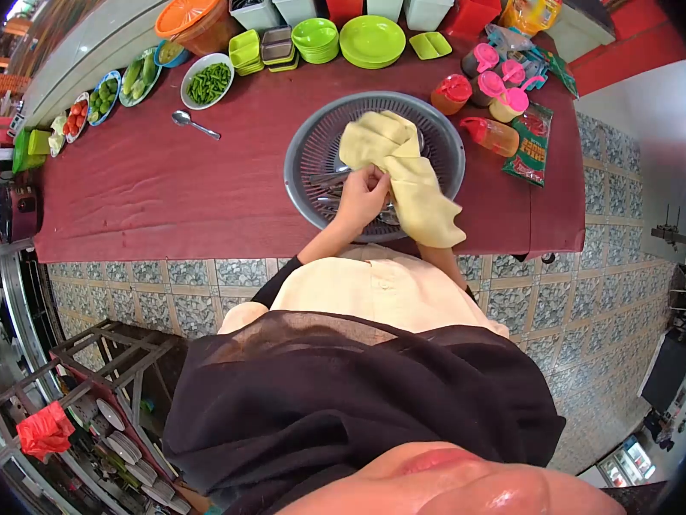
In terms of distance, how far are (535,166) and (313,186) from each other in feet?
1.782

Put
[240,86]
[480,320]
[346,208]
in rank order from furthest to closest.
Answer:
1. [240,86]
2. [346,208]
3. [480,320]

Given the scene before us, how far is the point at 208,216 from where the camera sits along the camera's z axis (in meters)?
0.598

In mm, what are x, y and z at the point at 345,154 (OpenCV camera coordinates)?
(4, -161, 393)

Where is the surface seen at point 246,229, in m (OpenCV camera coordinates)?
(-0.241, -0.069, 0.627)

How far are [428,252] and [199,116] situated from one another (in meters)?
0.631

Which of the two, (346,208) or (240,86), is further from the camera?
(240,86)

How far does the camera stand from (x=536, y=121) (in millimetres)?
460

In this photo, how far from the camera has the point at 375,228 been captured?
1.737ft

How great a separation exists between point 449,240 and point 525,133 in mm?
409

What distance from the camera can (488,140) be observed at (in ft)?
1.563

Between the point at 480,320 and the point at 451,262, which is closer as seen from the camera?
the point at 480,320

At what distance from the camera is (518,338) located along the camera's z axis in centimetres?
145.1

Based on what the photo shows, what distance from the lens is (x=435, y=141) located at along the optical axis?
481 mm

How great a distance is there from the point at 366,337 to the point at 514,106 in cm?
57.1

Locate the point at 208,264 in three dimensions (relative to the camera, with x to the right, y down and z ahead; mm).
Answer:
(-816, 45, 1459)

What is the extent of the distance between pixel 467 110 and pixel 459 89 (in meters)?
0.149

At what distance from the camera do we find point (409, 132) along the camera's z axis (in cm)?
33.1

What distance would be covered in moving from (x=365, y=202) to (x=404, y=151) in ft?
0.311

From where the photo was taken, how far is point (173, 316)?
5.194 ft

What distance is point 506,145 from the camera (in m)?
0.469

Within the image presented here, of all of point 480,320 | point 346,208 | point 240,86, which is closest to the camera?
point 480,320

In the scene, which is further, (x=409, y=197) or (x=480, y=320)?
(x=409, y=197)
